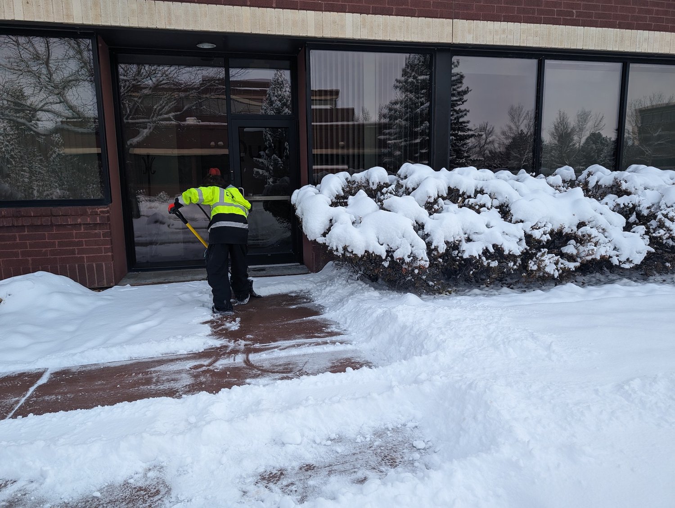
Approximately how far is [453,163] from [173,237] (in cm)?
502

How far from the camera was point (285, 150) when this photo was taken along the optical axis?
8.20 m

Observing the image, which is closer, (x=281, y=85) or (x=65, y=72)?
(x=65, y=72)

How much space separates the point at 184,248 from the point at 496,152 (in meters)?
5.71

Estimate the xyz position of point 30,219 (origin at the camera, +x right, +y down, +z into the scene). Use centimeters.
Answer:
(-419, -47, 641)

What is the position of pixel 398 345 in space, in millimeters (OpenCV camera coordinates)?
(540, 815, 4191)

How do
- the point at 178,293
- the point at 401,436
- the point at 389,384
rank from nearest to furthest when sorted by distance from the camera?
the point at 401,436 → the point at 389,384 → the point at 178,293

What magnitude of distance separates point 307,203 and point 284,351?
6.97 ft

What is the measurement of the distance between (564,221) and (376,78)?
12.4ft

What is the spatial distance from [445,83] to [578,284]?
3.85m

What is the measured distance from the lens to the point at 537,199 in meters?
5.80

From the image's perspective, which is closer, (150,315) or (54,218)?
(150,315)

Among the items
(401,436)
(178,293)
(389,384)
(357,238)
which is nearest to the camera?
(401,436)

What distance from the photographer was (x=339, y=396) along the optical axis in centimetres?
342

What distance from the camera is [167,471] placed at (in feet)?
8.87

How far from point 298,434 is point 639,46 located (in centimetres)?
896

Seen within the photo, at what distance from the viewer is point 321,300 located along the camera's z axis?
6074 mm

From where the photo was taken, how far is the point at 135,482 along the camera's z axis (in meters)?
2.63

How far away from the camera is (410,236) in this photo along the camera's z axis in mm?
5227

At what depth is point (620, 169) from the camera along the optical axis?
8719 millimetres

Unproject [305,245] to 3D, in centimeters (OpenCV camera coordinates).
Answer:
(-54, -15, 804)

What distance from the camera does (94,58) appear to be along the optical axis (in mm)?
6504

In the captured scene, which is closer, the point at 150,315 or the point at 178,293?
the point at 150,315
